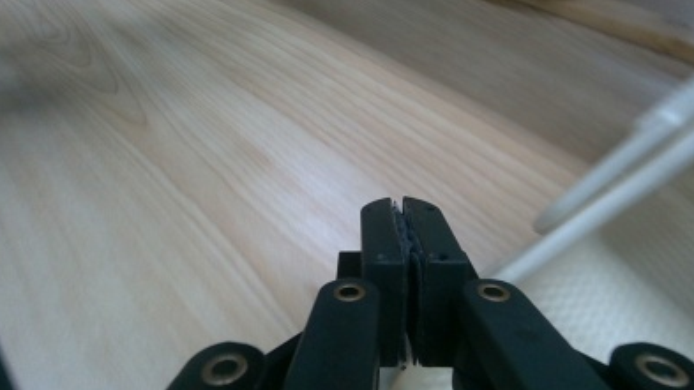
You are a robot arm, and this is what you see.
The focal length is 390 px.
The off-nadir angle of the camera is 35 degrees.
